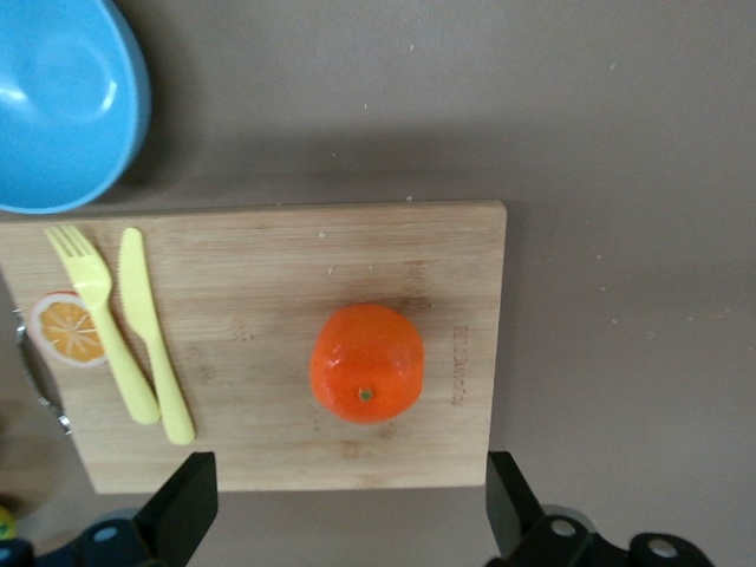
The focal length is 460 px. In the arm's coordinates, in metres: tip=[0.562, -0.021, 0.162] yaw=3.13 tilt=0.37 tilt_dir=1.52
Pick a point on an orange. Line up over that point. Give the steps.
Orange: pixel (365, 364)
Spot straight below the gripper: (368, 279)
Error right in the picture ≈ -0.001 m
Error up in the picture ≈ -0.026 m
Picture right, in the arm's axes = (cos(yaw), sin(yaw)) = (cos(3.13), sin(3.13)) = (-1.000, 0.012)
Picture up, in the arm's axes = (-sin(yaw), cos(yaw)) = (-0.012, -1.000)
Move = error right × picture right + error up × picture up = -0.001 × (-1.000, 0.012) + (-0.026) × (-0.012, -1.000) = (0.001, 0.026) m
Goal = tip + move = (0.562, -0.021) + (0.001, 0.026) = (0.563, 0.005) m
Length of the move = √(0.001² + 0.026²) = 0.026 m
Lined up before the move (within 0.02 m)? 0.026 ≥ 0.02, so no
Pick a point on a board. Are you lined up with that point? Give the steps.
Board: pixel (261, 307)
Spot straight below the gripper: (368, 279)
Error right in the picture ≈ -0.074 m
Error up in the picture ≈ -0.019 m
Picture right, in the arm's axes = (cos(yaw), sin(yaw)) = (cos(3.13), sin(3.13)) = (-1.000, 0.012)
Picture up, in the arm's axes = (-sin(yaw), cos(yaw)) = (-0.012, -1.000)
Move = error right × picture right + error up × picture up = -0.074 × (-1.000, 0.012) + (-0.019) × (-0.012, -1.000) = (0.074, 0.018) m
Goal = tip + move = (0.562, -0.021) + (0.074, 0.018) = (0.636, -0.003) m
Length of the move = √(0.074² + 0.018²) = 0.076 m
Lined up (within 0.02 m)? 0.076 ≥ 0.02, so no
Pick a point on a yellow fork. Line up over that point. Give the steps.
Yellow fork: pixel (100, 320)
Spot straight below the gripper: (368, 279)
Error right in the picture ≈ -0.181 m
Error up in the picture ≈ -0.023 m
Picture right, in the arm's axes = (cos(yaw), sin(yaw)) = (cos(3.13), sin(3.13)) = (-1.000, 0.012)
Picture up, in the arm's axes = (-sin(yaw), cos(yaw)) = (-0.012, -1.000)
Move = error right × picture right + error up × picture up = -0.181 × (-1.000, 0.012) + (-0.023) × (-0.012, -1.000) = (0.181, 0.021) m
Goal = tip + move = (0.562, -0.021) + (0.181, 0.021) = (0.743, 0.000) m
Length of the move = √(0.181² + 0.021²) = 0.182 m
Lined up before the move (within 0.02 m)? 0.182 ≥ 0.02, so no
